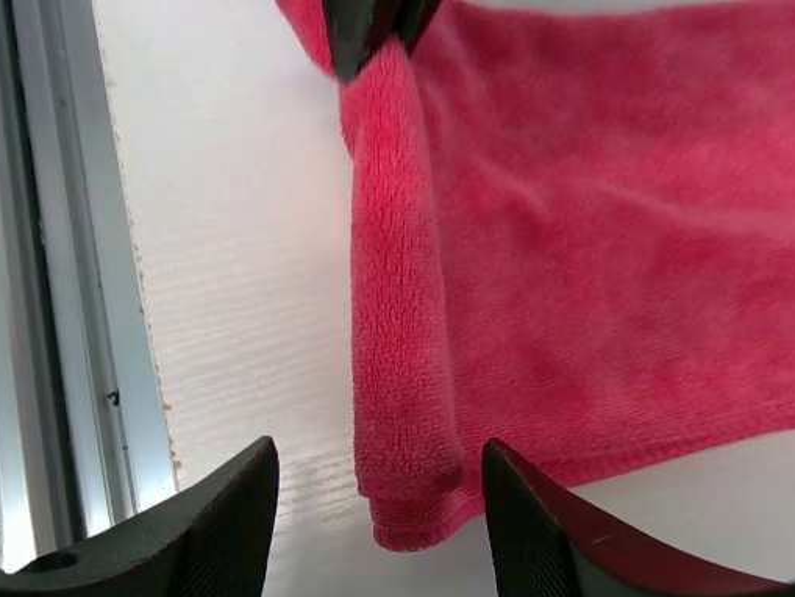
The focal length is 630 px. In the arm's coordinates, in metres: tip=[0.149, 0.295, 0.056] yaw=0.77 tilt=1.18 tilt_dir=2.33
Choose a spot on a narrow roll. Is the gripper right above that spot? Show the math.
Narrow roll: pixel (388, 313)
Spot straight below the gripper: (375, 442)
Offset right in the picture ≈ 0.003 m
Offset up in the picture ≈ 0.028 m
Picture right, in the arm's axes = (cos(yaw), sin(yaw)) = (cos(0.77), sin(0.77)) = (0.718, 0.696)
Picture up, in the arm's axes = (-sin(yaw), cos(yaw)) = (-0.696, 0.718)
Move = offset right * picture right + offset up * picture up = 0.003 * (0.718, 0.696) + 0.028 * (-0.696, 0.718) = (-0.017, 0.022) m
Target = tip + move = (0.149, 0.295) + (-0.017, 0.022) = (0.132, 0.317) m
Length of the move = sqrt((-0.017)^2 + 0.022^2) = 0.028 m
Lined up (within 0.02 m)? 0.028 >= 0.02, so no
